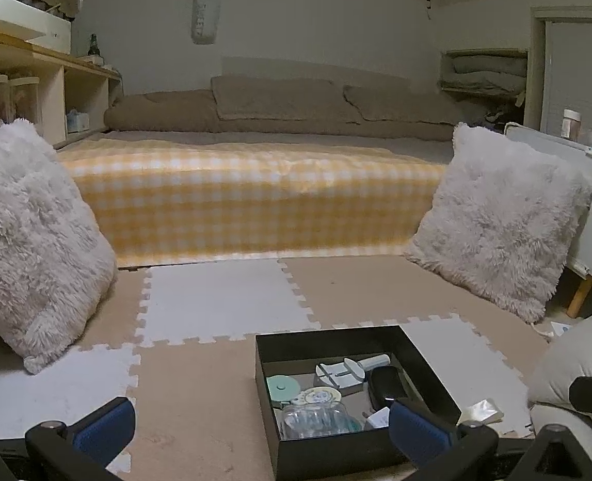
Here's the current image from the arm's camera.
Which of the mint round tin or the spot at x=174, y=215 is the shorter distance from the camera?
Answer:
The mint round tin
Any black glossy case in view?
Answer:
Yep
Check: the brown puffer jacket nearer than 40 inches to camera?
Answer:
Brown puffer jacket not visible
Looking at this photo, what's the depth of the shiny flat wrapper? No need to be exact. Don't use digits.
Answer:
Seventeen inches
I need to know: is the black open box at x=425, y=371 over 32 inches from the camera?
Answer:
Nope
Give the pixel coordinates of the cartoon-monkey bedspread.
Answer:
Cartoon-monkey bedspread not visible
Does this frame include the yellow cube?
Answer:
Nope
